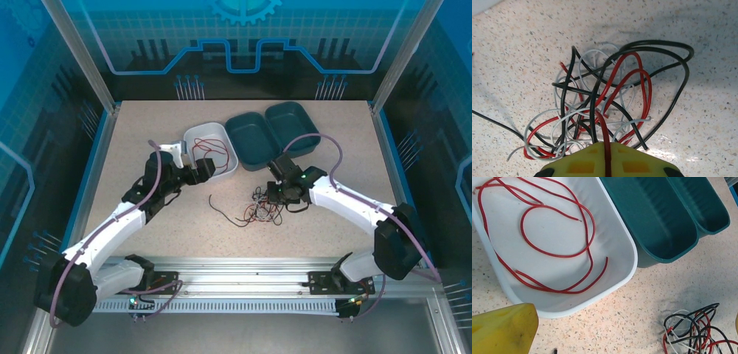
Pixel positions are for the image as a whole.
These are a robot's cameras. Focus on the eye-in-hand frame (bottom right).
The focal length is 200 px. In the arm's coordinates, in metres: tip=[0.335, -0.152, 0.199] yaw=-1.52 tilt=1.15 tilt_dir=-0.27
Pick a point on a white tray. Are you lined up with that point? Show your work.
White tray: at (628, 242)
Going straight down, the gripper lands at: (541, 346)
Gap right in the image ≈ 0.070 m
Gap up in the image ≈ 0.129 m
Image right, in the arm's axes = (cos(yaw), sin(yaw)) = (cos(-1.52), sin(-1.52)) = (0.051, -0.999)
Image up, in the arm's axes = (-sin(yaw), cos(yaw)) = (0.999, 0.051)
Move = gap right × image right + gap up × image up = 0.070 × (0.051, -0.999) + 0.129 × (0.999, 0.051) = (0.132, -0.063) m
Goal = tip + move = (0.335, -0.152) + (0.132, -0.063) = (0.467, -0.215) m
Length of the move = √(0.132² + (-0.063)²) = 0.146 m
Lined up (within 0.02 m)? 0.146 ≥ 0.02, so no
